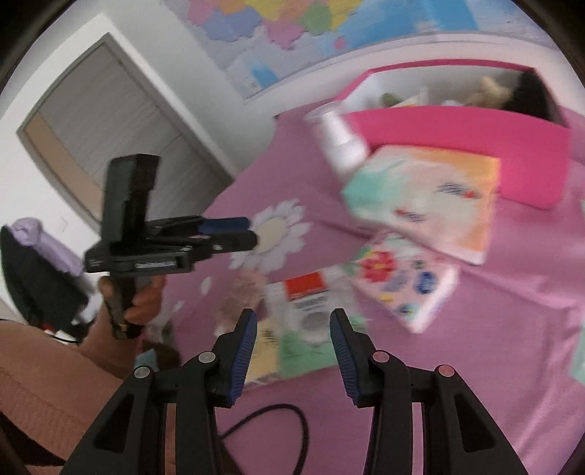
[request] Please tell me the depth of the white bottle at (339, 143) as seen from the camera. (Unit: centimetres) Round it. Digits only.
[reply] 20
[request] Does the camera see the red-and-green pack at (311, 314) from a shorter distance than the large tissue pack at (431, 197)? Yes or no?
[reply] No.
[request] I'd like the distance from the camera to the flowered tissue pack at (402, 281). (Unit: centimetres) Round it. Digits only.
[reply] 13
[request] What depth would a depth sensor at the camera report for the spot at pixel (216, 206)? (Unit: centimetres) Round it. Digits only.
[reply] 47
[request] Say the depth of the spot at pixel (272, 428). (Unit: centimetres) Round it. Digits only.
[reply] 14
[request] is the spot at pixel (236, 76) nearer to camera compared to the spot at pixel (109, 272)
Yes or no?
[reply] No.
